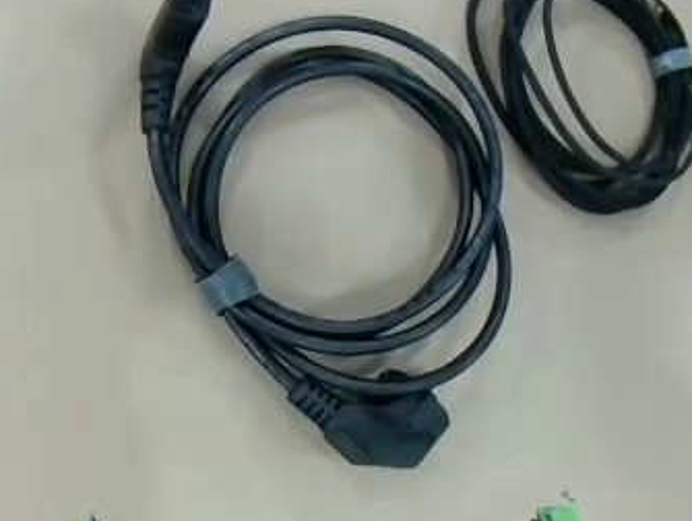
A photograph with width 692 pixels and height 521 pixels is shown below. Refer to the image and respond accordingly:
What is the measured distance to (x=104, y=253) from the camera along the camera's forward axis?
0.930 feet

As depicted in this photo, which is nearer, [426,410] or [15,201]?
[15,201]

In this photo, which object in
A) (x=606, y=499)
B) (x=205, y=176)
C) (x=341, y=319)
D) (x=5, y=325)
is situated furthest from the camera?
(x=606, y=499)

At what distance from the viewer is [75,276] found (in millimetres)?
279

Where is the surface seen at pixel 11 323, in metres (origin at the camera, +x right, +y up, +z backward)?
(-0.129, -0.022, -0.268)

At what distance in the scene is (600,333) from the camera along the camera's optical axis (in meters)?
0.363

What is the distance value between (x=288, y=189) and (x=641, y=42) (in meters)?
0.229

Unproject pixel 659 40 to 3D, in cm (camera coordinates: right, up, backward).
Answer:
(17.5, 12.6, -38.3)

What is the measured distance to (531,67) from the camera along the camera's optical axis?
0.338 m

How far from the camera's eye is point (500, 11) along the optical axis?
1.183 feet

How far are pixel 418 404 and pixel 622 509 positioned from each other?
15.0 centimetres

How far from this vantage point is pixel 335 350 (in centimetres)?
29.3

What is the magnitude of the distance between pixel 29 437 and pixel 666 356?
31.8 cm

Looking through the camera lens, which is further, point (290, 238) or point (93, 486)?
point (290, 238)

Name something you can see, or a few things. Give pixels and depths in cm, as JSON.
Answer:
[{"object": "thinner tied coil", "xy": [670, 63], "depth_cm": 38.0}]

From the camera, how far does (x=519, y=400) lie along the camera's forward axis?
0.343 metres

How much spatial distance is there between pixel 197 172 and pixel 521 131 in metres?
0.154

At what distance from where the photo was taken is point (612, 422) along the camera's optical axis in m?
0.362
